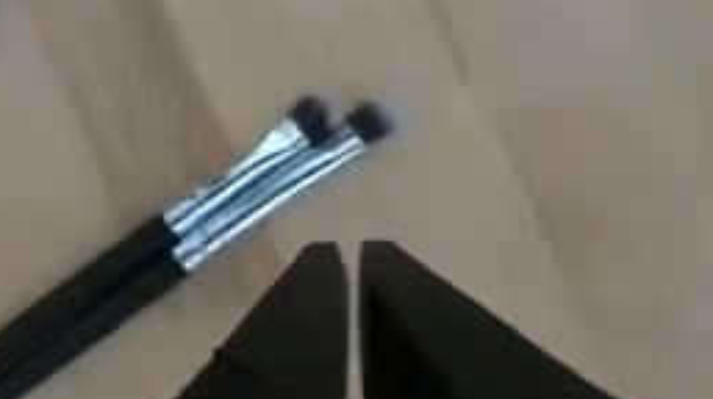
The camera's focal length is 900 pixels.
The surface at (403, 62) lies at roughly 6.6 inches from the camera.
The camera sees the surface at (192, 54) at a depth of 6.5 inches.
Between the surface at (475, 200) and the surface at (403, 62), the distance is 1.2 inches.
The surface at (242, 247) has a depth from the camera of 6.7 inches.
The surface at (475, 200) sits 6.8 inches from the camera.
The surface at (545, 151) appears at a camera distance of 6.8 inches.
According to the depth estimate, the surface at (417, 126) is 6.7 inches from the camera.
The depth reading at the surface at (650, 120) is 6.8 inches.
